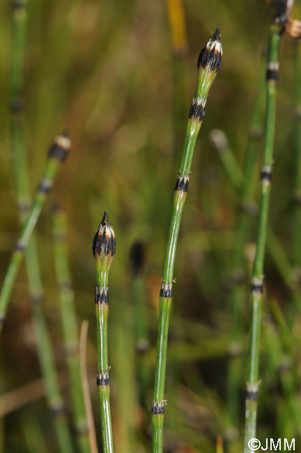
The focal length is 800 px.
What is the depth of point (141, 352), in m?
0.20
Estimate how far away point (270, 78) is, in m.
0.16
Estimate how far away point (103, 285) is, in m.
0.14
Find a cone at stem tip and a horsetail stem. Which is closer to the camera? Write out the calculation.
Cone at stem tip: at (104, 238), depth ≈ 14.1 cm
Horsetail stem: at (261, 224), depth ≈ 16.5 cm
Depths: 14.1 < 16.5
Closer to the camera: cone at stem tip
